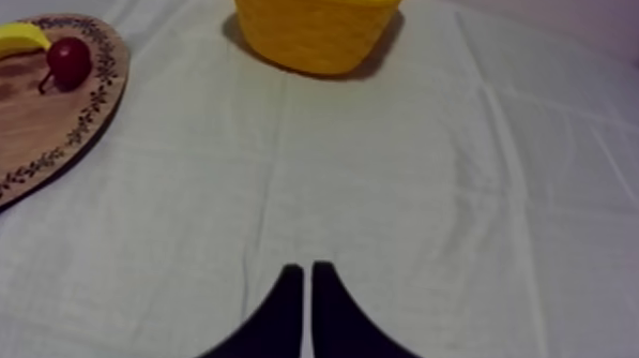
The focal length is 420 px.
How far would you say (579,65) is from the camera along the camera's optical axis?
0.563 meters

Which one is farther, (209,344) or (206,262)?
(206,262)

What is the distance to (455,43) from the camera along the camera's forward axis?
51.4 cm

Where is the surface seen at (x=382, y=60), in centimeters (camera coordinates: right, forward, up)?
(7.1, 45.5, 13.4)

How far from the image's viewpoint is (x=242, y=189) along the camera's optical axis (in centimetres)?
31.8

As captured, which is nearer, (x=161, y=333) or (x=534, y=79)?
(x=161, y=333)

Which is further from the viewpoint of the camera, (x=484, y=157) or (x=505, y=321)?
(x=484, y=157)

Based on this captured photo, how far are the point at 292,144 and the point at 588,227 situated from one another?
0.985ft

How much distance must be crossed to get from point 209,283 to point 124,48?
272 millimetres

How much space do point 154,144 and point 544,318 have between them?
1.151 ft

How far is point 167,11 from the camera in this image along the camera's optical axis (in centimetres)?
46.2

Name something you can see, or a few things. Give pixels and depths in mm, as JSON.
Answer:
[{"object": "basket", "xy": [317, 27], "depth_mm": 358}, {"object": "board", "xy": [18, 106], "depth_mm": 334}]

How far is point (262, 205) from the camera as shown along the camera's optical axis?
1.023 feet

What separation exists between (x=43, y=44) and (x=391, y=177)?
1.322 feet

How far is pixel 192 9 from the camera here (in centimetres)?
47.1

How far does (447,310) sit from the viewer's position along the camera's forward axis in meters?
0.279

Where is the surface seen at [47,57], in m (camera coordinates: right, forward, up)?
(-0.267, 0.333, 0.119)

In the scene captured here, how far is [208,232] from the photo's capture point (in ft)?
0.951
